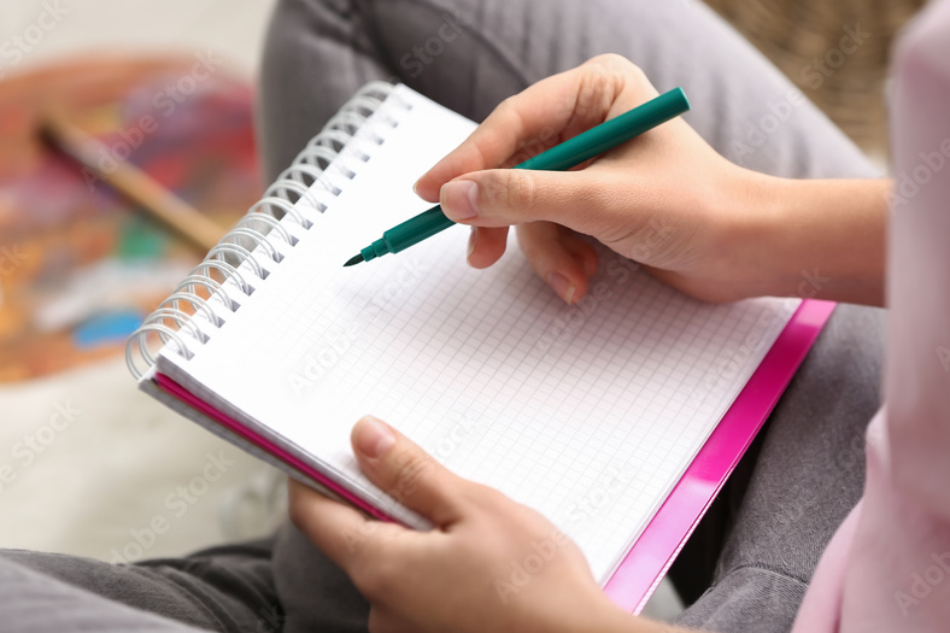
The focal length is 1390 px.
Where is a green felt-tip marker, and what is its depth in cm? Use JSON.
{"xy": [544, 160], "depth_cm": 45.6}
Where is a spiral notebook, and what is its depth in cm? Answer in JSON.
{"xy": [464, 353], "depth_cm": 45.7}
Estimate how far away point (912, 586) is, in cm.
37.9
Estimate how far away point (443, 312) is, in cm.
46.7
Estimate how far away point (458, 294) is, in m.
0.473
